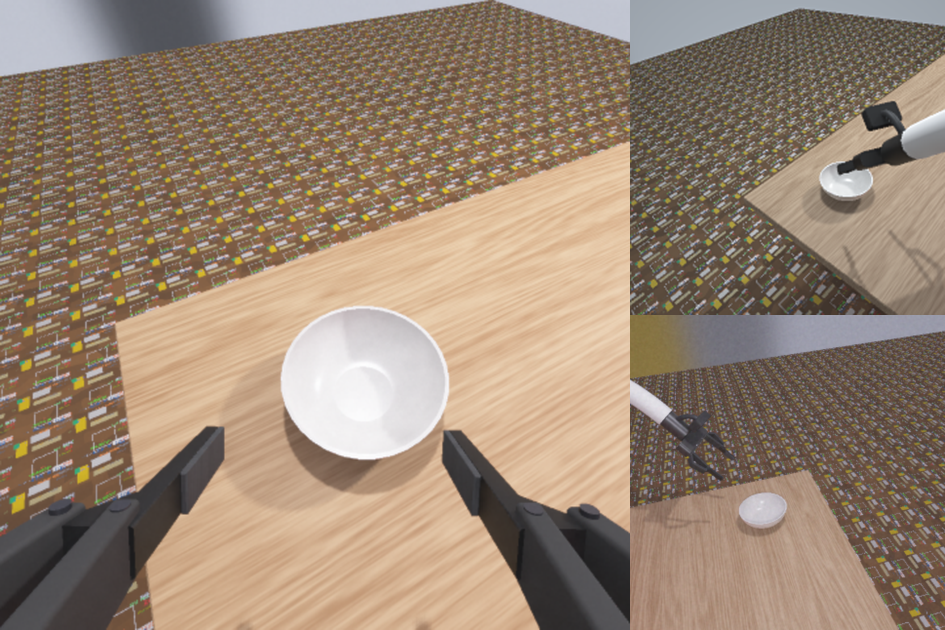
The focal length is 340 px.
Which lies at the greater depth: point (479, 130) or the bowl located at (365, 382)?
Options: the bowl located at (365, 382) | point (479, 130)
Answer: point (479, 130)
Which is the closer of the two, point (440, 496) or point (104, 326)?
Options: point (440, 496) | point (104, 326)
Answer: point (440, 496)
What's the as-the-crow-flies distance from point (83, 314) to the bowl located at (365, 382)?
Options: 159 cm | 342 cm
Answer: 159 cm
